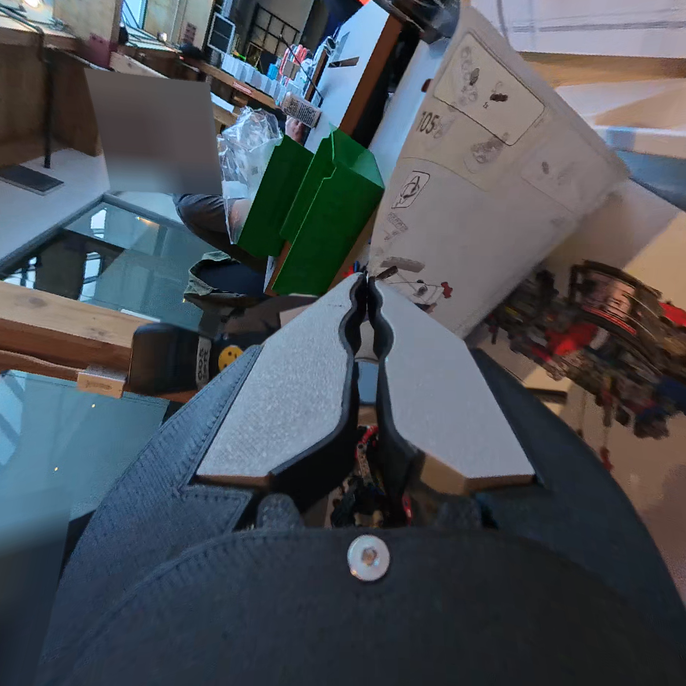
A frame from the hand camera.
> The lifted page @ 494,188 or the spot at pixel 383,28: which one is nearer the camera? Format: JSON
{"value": "lifted page @ 494,188"}
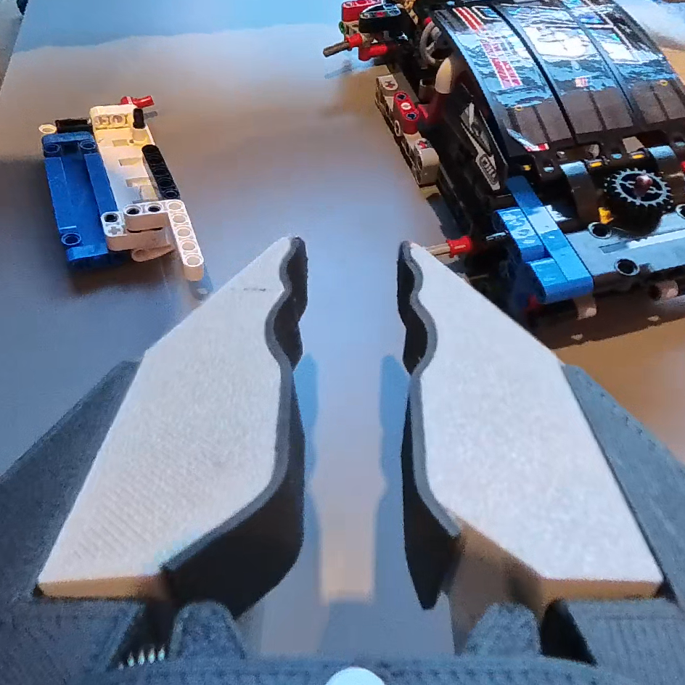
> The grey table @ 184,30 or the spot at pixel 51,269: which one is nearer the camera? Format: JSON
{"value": "spot at pixel 51,269"}
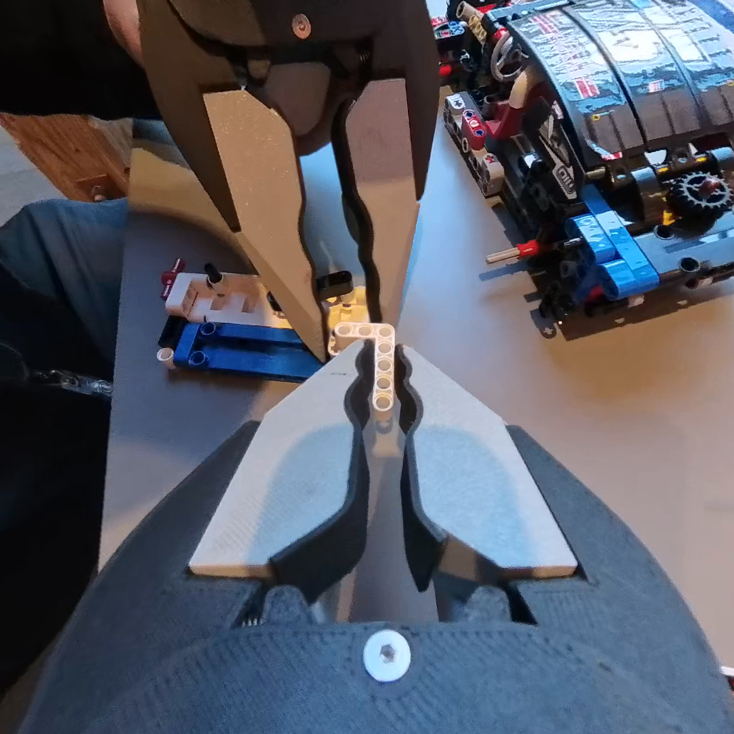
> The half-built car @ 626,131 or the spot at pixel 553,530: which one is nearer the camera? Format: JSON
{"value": "spot at pixel 553,530"}
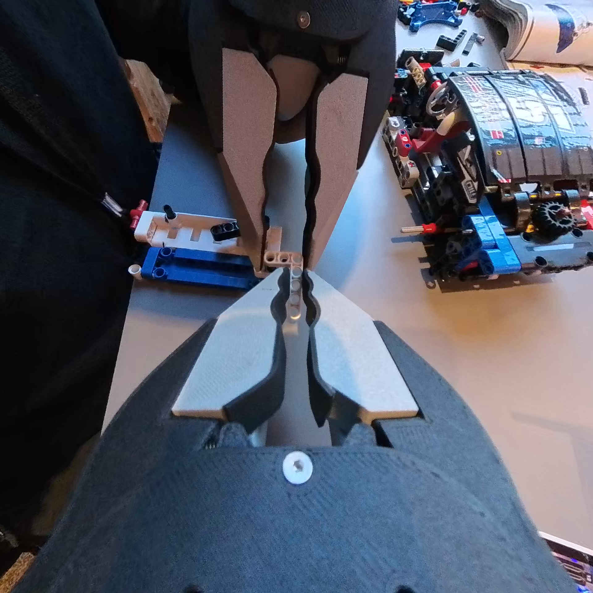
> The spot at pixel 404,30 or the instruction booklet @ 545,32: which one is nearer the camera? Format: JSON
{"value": "instruction booklet @ 545,32"}
